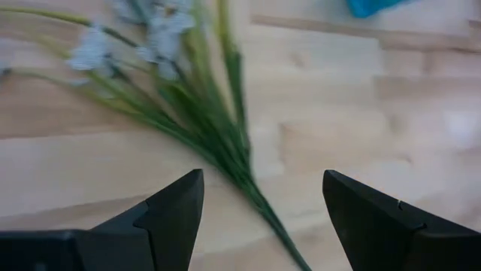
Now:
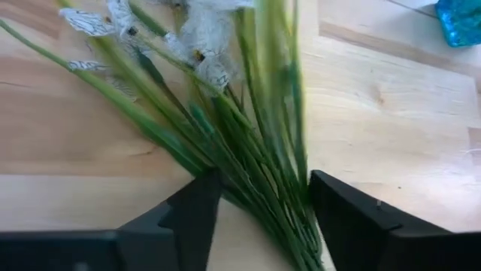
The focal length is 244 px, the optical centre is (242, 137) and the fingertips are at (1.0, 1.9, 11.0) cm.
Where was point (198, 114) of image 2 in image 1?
[166, 94]
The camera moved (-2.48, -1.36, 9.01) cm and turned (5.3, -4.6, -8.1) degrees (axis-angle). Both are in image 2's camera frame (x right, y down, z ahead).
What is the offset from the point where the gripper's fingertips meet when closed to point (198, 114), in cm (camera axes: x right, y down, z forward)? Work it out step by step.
Match in image 1: (166, 94)
Lens distortion: small, but the parallax is too slight for a reliable depth
Estimated depth ≈ 10.8 cm
Right of the camera = (x - centre x) × depth / focal length = (198 - 242) × 10.8 / 244 = -1.9 cm
Down from the camera = (y - centre y) × depth / focal length = (114 - 137) × 10.8 / 244 = -1.0 cm
Offset = (right, down, depth) - fingertips = (-1.9, -1.0, 10.8) - (1.0, 1.9, 11.0) = (-2.9, -2.9, -0.2) cm
If I closed now, would that point be between the fingertips? no
